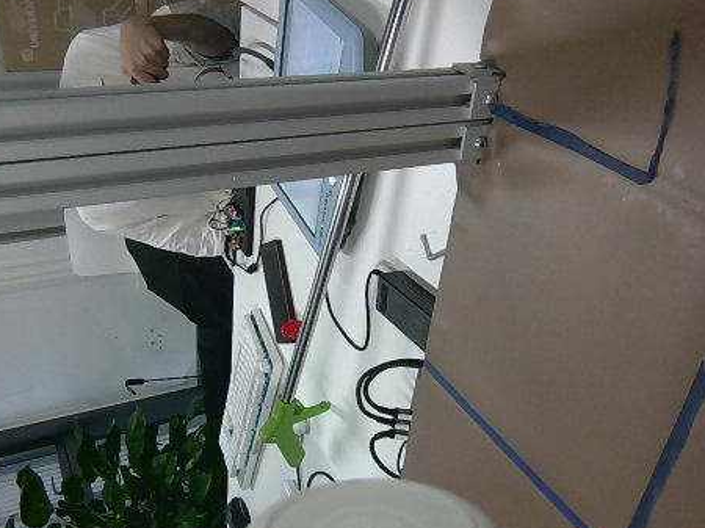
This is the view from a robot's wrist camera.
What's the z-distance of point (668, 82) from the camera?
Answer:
roughly 40.9cm
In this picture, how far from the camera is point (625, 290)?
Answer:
roughly 45.4cm
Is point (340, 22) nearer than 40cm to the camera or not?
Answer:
no
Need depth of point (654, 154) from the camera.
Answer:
roughly 42.3cm
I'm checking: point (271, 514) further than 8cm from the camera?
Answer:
yes
